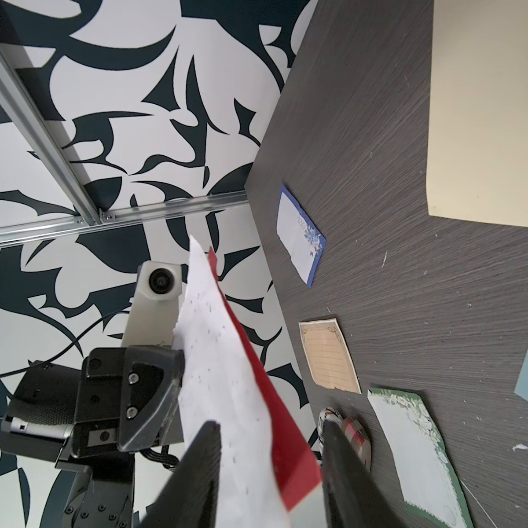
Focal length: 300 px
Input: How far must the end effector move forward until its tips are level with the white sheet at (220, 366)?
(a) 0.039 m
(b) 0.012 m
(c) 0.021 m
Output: (a) 0.039 m
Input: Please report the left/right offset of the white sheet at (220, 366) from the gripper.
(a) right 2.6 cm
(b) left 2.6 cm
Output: (b) left 2.6 cm
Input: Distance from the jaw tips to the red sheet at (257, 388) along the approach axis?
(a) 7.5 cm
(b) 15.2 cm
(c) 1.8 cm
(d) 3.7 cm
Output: (c) 1.8 cm
